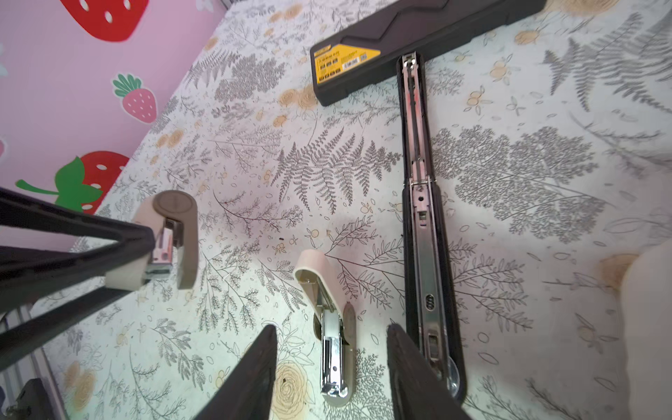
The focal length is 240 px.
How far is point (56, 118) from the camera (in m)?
0.423
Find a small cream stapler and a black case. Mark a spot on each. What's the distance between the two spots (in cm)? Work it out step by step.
Small cream stapler: at (334, 330), depth ≈ 17.8 cm
Black case: at (425, 27), depth ≈ 25.4 cm
Difference across the image ≈ 28.6 cm
Depth difference = 25.4 - 17.8 = 7.6 cm
Distance = √(difference across the image² + depth difference²) = √(28.6² + 7.6²) = 29.6 cm
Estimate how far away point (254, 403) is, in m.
0.073
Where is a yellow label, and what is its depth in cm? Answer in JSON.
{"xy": [344, 57], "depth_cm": 28.7}
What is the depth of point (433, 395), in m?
0.061
